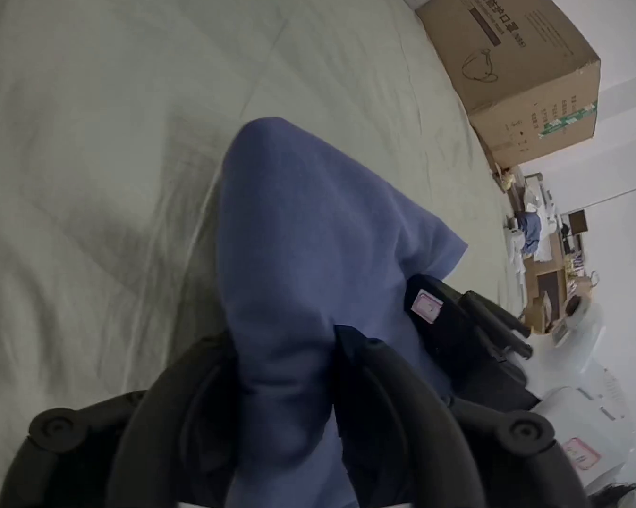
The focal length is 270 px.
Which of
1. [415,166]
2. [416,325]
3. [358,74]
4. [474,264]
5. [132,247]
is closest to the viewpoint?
[132,247]

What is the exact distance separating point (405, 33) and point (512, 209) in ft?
2.645

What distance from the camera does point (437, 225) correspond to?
7.10 inches

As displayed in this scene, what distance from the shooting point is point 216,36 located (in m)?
0.122

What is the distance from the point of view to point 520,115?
607mm

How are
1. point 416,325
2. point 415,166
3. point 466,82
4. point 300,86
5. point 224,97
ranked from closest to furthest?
point 224,97, point 300,86, point 416,325, point 415,166, point 466,82

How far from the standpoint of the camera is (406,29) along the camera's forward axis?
1.508ft

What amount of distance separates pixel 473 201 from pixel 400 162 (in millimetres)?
275

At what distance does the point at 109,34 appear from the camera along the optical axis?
0.250ft

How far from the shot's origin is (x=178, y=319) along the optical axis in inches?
3.81

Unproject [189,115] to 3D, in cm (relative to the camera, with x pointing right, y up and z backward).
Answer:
(-6.3, 6.7, -10.9)

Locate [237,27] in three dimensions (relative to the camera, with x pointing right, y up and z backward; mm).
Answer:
(-54, 156, -134)

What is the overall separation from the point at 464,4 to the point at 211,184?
114.8 centimetres

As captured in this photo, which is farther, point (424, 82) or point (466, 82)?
point (466, 82)

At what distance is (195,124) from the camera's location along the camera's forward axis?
11.1 centimetres

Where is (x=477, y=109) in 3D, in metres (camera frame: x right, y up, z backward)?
(0.485, 0.404, -0.628)

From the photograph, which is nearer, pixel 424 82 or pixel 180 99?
pixel 180 99

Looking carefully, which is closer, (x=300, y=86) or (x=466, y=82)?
(x=300, y=86)

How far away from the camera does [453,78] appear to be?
2.199ft

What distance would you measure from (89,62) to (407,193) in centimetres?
26.2

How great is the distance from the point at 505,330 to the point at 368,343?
0.109m

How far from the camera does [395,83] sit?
0.292 meters

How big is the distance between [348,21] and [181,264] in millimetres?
345
